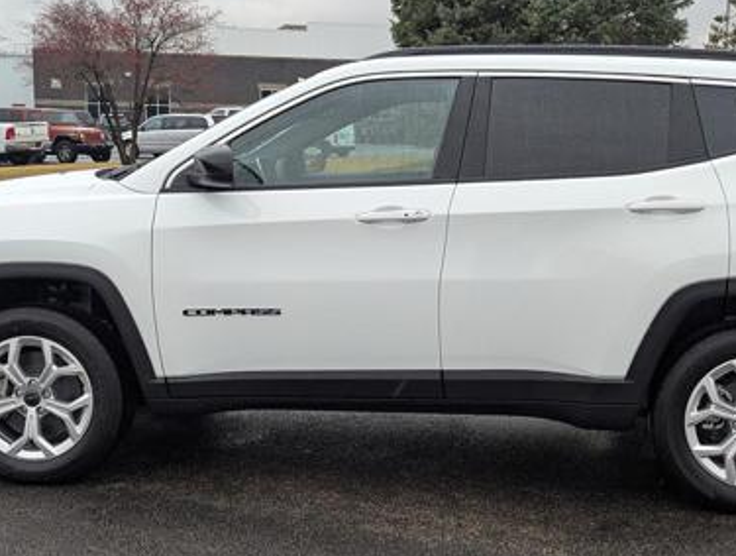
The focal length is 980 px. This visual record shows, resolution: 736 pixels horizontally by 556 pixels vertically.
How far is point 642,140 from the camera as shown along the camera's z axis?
401 cm

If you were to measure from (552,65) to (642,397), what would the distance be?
57.0 inches

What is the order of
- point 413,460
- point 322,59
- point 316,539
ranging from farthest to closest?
point 322,59, point 413,460, point 316,539

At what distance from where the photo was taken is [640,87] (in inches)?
161

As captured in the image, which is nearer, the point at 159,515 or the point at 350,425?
the point at 159,515

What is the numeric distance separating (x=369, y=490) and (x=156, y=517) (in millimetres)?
942

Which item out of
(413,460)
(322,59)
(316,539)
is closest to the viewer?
(316,539)

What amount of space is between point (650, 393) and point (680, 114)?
118 cm

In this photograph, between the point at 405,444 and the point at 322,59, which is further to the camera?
the point at 322,59

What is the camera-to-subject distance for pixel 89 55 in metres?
30.7

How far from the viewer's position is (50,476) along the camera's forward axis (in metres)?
4.36

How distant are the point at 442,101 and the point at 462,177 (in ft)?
1.22

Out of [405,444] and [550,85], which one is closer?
[550,85]

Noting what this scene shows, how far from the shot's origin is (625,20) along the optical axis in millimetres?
20335

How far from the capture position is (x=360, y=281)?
402 cm

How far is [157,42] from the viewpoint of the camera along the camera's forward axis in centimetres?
3163

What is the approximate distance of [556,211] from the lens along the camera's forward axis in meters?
3.92

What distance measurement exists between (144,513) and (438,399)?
131 centimetres

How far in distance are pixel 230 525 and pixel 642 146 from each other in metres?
2.28

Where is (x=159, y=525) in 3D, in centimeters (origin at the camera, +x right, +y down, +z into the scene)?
(-84, 100, 397)

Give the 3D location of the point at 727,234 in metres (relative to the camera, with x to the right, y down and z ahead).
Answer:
(1.43, -0.17, 3.86)

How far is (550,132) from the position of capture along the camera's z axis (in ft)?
13.4

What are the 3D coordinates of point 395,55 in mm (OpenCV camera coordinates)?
(122, -971, 4327)
